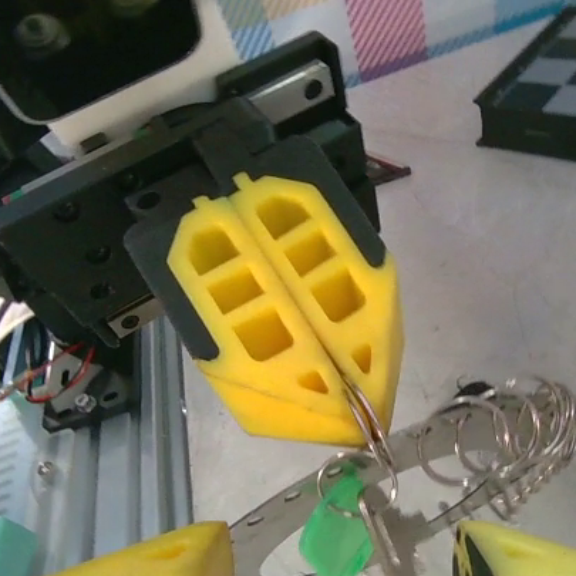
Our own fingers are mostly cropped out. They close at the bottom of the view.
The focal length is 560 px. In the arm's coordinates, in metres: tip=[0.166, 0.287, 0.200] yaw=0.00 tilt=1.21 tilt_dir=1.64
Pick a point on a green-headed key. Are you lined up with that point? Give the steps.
Green-headed key: pixel (337, 532)
Going straight down, the gripper lands: below the image
Gap right in the image ~ -0.007 m
Gap up in the image ~ 0.017 m
Image right, in the arm's axes = (cos(yaw), sin(yaw)) = (cos(0.00), sin(0.00)) = (1.000, 0.000)
Image up, in the arm's axes = (-sin(yaw), cos(yaw)) = (0.000, 1.000)
Move = gap right * image right + gap up * image up = -0.007 * (1.000, 0.000) + 0.017 * (0.000, 1.000) = (-0.007, 0.017) m
Goal = tip + move = (0.166, 0.287) + (-0.007, 0.017) = (0.159, 0.304) m
Distance to move = sqrt((-0.007)**2 + 0.017**2) = 0.018 m
Lined up (within 0.02 m)? 0.018 < 0.02, so yes
